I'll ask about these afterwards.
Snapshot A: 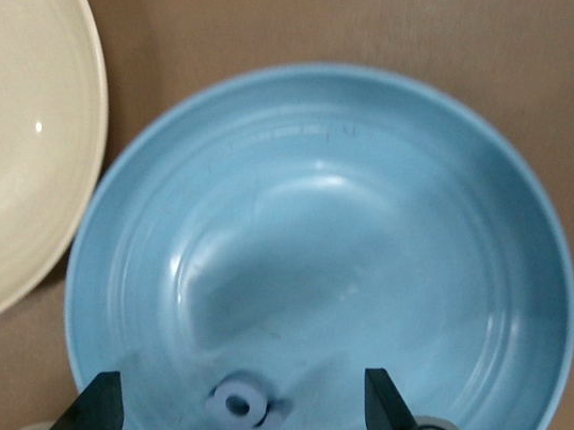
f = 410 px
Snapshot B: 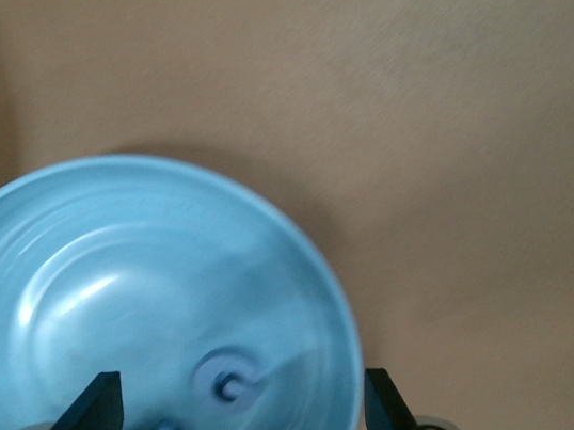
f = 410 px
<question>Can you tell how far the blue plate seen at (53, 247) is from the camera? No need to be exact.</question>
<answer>Roughly 19 cm.</answer>
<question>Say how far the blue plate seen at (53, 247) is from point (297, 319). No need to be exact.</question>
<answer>Roughly 12 cm.</answer>
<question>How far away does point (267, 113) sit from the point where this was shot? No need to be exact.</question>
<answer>Roughly 19 cm.</answer>
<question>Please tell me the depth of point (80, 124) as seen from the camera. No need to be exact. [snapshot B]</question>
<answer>Roughly 19 cm.</answer>
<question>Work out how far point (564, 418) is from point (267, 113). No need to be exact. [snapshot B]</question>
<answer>Roughly 21 cm.</answer>
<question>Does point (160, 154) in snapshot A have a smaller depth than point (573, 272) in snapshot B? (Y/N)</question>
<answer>Y.</answer>
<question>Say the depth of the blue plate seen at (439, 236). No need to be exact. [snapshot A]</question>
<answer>Roughly 18 cm.</answer>
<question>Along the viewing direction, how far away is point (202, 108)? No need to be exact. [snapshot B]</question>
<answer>Roughly 19 cm.</answer>
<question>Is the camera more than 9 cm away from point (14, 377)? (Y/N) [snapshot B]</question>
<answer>Y.</answer>
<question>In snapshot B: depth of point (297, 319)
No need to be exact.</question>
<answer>Roughly 19 cm.</answer>
